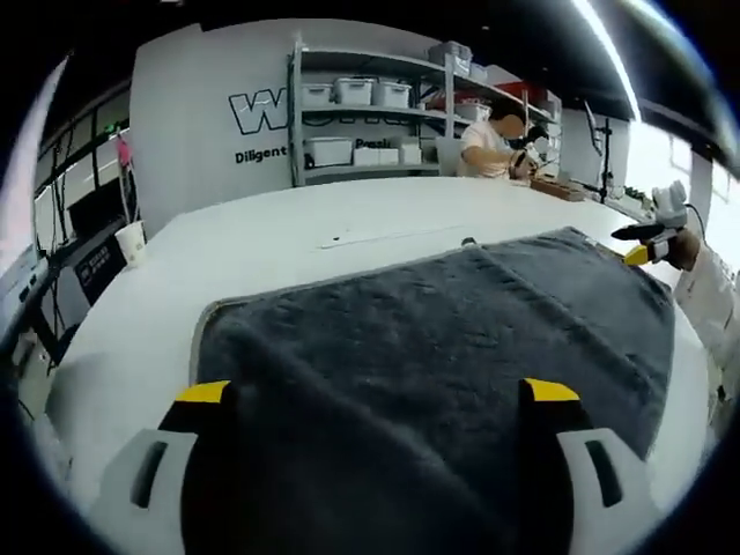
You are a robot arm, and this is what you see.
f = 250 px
Of the white table at (289, 237) and the point at (399, 84), which lies nearer to the camera? Answer: The white table at (289, 237).
Of the person at (491, 145) and the dark grey towel at (463, 335), which lies nearer to the camera? Answer: The dark grey towel.
Of the point at (511, 398) and the point at (497, 352), which lies nearer to the camera? Answer: The point at (511, 398).
Of the point at (427, 199) and the point at (271, 168), which lies nearer to the camera? Answer: The point at (427, 199).
Of the point at (495, 82) and the point at (192, 149), which lies nearer to the camera? Answer: The point at (192, 149).
dist the person at (491, 145) to the dark grey towel at (463, 335)? Answer: 1.475 m.
